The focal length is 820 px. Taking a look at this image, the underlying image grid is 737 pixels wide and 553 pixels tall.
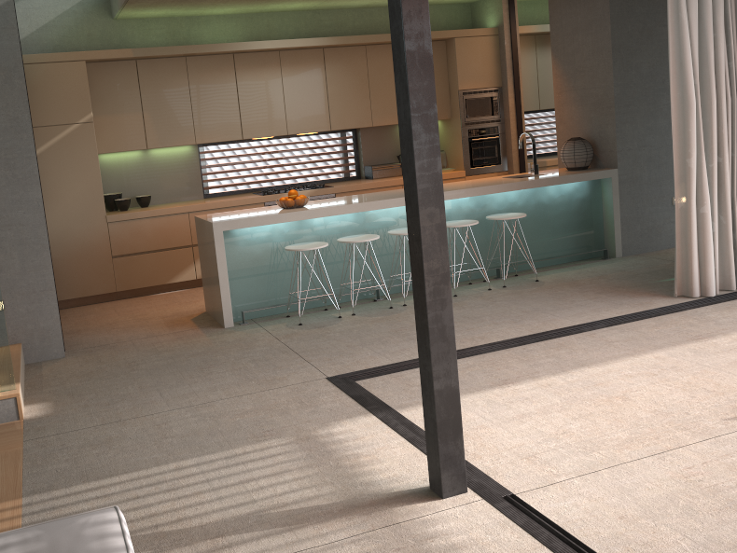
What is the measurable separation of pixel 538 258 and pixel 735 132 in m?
2.35

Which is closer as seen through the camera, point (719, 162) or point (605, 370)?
point (605, 370)

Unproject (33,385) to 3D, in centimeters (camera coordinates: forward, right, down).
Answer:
(579, -236, 77)

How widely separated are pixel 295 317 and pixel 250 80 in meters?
3.22

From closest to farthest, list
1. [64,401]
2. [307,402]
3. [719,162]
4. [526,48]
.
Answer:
[307,402] < [64,401] < [719,162] < [526,48]

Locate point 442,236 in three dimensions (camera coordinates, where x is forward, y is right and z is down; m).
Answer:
(3.40, 0.30, -0.17)

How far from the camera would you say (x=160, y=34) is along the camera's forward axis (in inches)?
352

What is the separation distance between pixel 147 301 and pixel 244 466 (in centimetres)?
465

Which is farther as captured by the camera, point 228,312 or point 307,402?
point 228,312

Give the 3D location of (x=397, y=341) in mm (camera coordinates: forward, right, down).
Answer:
(6064, 213, 474)

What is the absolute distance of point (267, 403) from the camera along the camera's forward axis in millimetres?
4984

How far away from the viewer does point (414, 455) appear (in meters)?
4.04

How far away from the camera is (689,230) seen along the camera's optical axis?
6.45 meters

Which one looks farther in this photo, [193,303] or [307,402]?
[193,303]

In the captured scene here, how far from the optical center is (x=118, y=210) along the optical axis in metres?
8.90

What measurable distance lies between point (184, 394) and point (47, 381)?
1.24 metres

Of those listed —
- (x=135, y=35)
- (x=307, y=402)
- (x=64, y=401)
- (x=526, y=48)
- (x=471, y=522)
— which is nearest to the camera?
(x=471, y=522)

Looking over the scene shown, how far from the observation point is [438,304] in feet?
11.3

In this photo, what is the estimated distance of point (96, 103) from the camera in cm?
842

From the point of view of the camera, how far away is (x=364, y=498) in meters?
3.64

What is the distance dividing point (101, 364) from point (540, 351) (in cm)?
322

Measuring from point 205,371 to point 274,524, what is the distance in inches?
95.2

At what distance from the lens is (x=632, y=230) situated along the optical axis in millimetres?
8440
